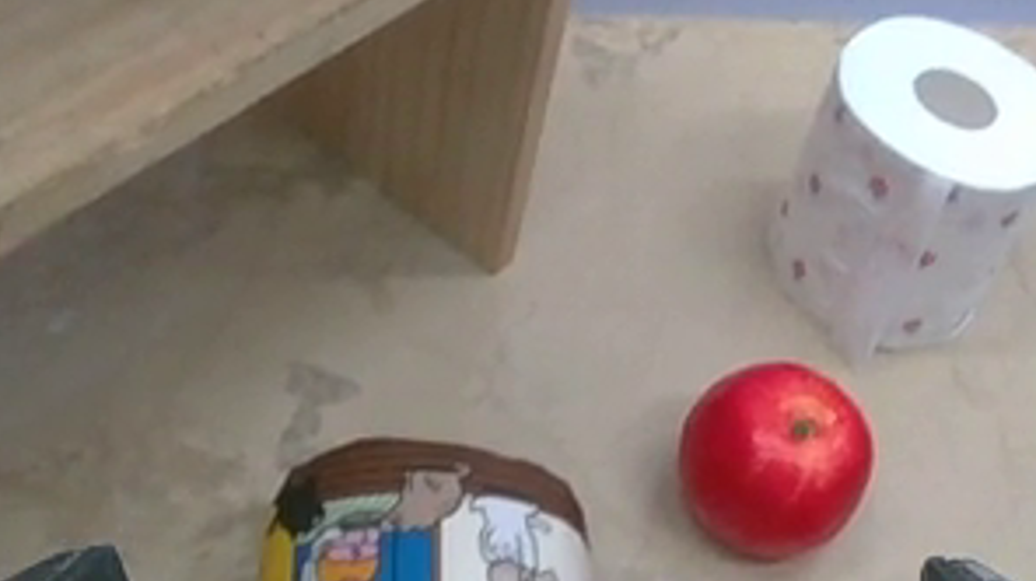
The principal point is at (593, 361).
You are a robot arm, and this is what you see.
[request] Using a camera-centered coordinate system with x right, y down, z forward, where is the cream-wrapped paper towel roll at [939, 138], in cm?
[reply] (14.7, -9.5, 58.0)
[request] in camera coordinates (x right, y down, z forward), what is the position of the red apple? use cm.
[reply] (7.0, 3.3, 52.4)
